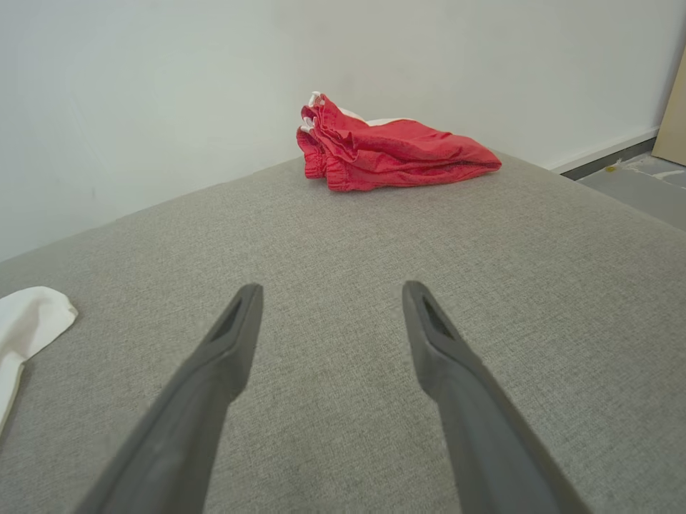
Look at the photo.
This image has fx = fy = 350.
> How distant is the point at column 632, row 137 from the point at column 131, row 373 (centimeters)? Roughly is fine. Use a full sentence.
The distance of the point at column 131, row 373 from the point at column 632, row 137 is about 115 centimeters.
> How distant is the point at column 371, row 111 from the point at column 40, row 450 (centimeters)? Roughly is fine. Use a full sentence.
The distance of the point at column 40, row 450 from the point at column 371, row 111 is about 61 centimeters.
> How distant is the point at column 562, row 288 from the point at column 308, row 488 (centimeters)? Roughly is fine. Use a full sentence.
The distance of the point at column 308, row 488 from the point at column 562, row 288 is about 17 centimeters.
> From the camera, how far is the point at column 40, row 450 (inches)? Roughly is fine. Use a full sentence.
The point at column 40, row 450 has a depth from the camera of 7 inches.
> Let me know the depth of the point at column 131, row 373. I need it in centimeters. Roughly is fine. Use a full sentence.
The point at column 131, row 373 lies at roughly 20 centimeters from the camera.
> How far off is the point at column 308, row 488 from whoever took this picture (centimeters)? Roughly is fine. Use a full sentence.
The camera sees the point at column 308, row 488 at a depth of 14 centimeters.
